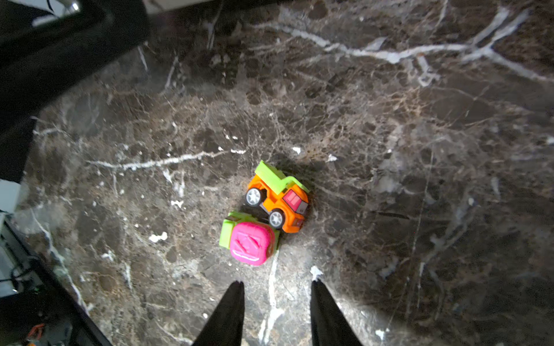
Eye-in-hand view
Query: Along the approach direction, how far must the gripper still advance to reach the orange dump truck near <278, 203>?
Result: It's 0.049 m.
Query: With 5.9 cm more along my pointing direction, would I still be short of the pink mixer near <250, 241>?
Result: no
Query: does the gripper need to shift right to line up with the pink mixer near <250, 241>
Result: no
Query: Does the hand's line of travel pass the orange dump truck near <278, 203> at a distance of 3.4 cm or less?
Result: yes
